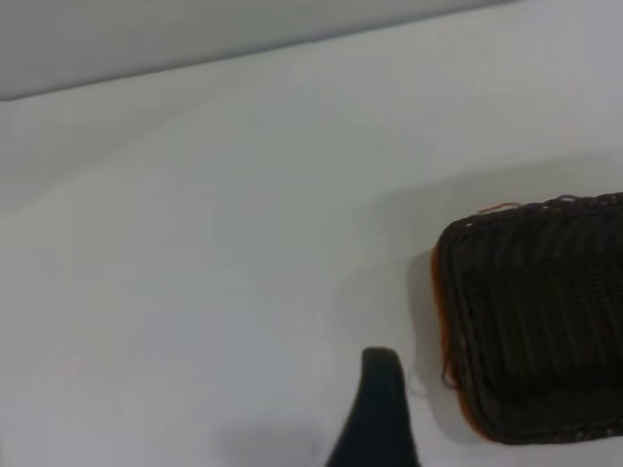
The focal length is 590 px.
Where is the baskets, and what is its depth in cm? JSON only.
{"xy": [544, 311], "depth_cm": 58.1}
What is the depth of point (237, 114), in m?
0.709
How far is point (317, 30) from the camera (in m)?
0.757
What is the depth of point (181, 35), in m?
0.714
